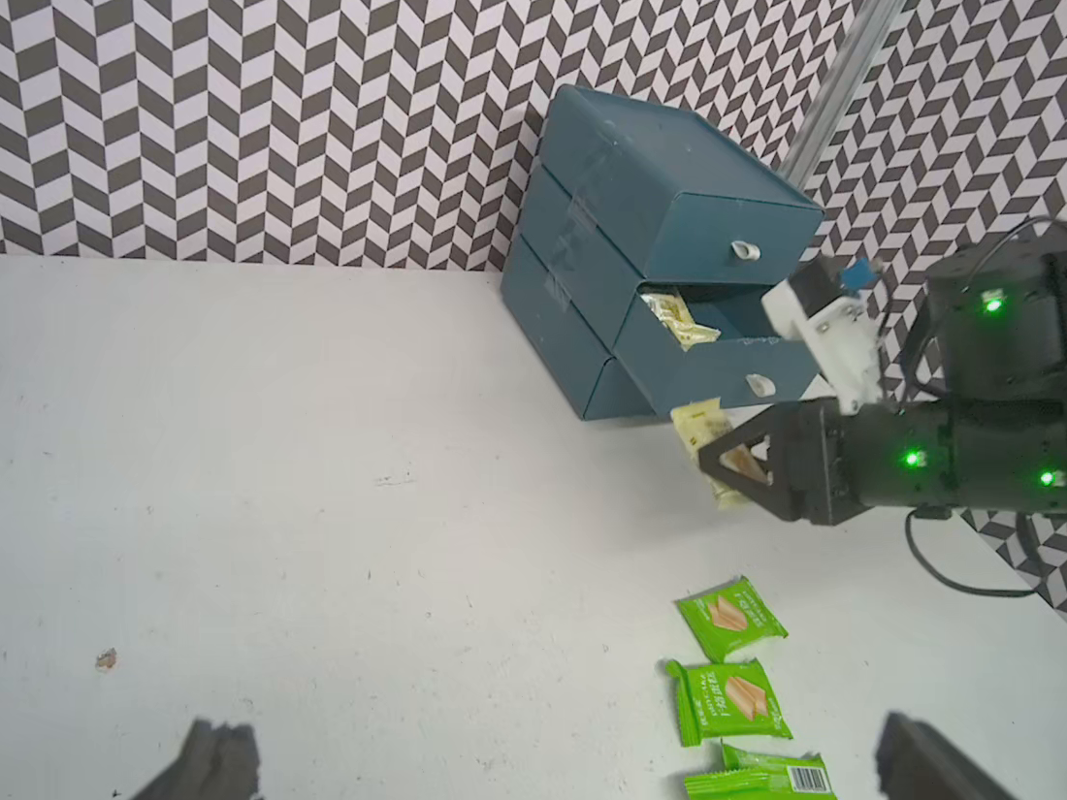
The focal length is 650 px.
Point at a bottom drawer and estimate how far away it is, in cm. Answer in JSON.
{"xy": [592, 378], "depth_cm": 60.9}
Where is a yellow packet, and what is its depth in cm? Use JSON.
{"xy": [669, 309], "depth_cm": 56.0}
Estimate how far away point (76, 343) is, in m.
0.508
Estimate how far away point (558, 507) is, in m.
0.541
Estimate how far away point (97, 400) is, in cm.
47.5
